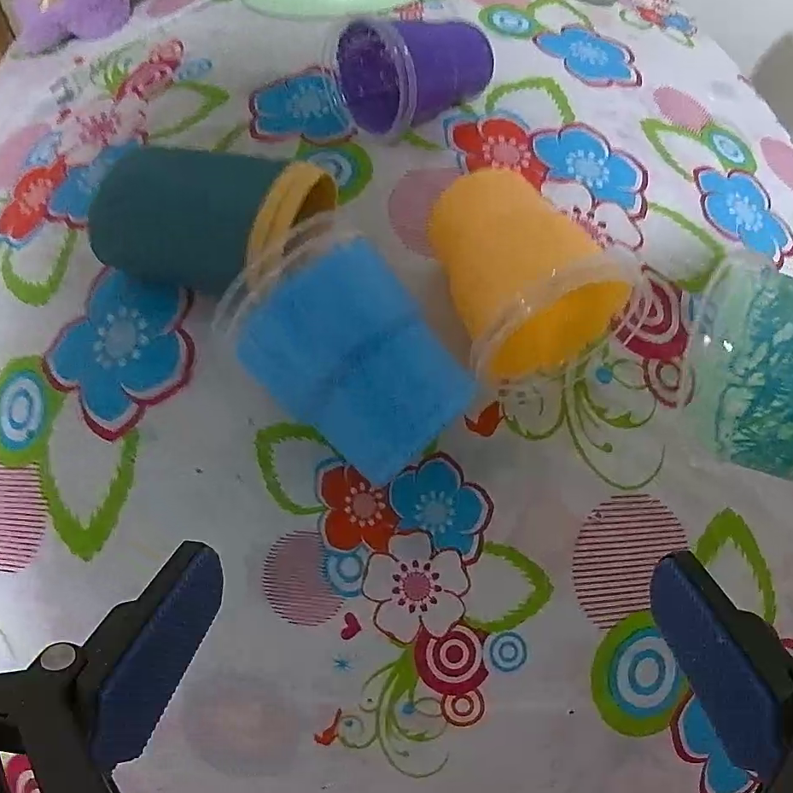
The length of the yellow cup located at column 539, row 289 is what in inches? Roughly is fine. 3 inches.
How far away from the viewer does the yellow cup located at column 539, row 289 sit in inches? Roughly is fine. 6 inches.
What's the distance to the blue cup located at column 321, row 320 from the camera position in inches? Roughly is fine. 6 inches.
